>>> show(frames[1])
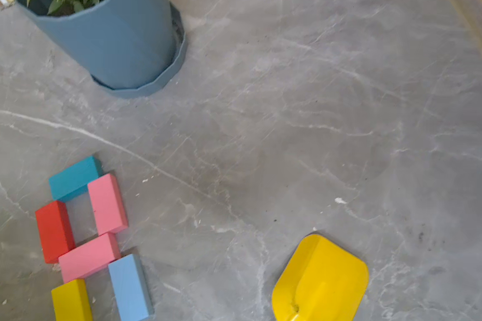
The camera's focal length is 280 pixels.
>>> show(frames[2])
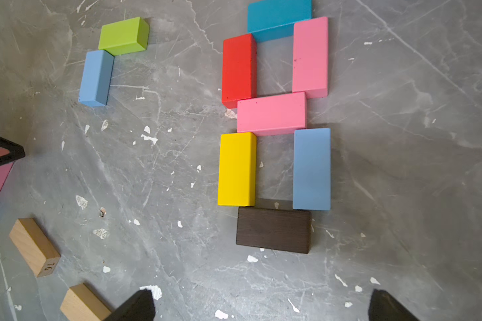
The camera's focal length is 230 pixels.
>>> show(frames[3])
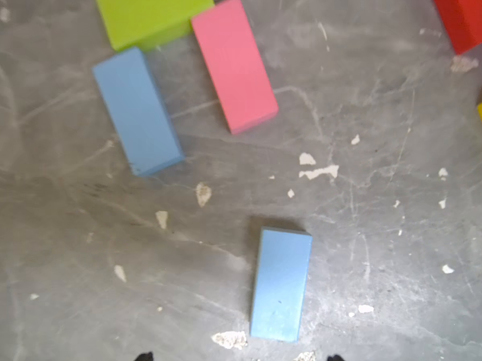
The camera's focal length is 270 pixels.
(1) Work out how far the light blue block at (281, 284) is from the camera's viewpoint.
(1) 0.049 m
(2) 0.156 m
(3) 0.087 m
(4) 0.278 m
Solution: 2
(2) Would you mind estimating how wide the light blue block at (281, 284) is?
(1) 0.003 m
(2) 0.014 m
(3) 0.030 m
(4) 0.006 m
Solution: 3
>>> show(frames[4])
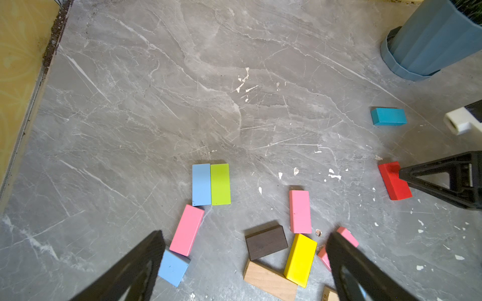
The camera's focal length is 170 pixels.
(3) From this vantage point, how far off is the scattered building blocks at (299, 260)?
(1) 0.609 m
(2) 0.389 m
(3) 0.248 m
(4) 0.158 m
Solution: 3
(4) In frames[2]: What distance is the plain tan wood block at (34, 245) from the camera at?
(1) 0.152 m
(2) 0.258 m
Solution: 2
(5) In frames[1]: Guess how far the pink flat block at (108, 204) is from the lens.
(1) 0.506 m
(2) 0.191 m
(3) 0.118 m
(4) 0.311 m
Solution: 4
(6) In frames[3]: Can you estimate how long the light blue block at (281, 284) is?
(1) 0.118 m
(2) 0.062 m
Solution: 2
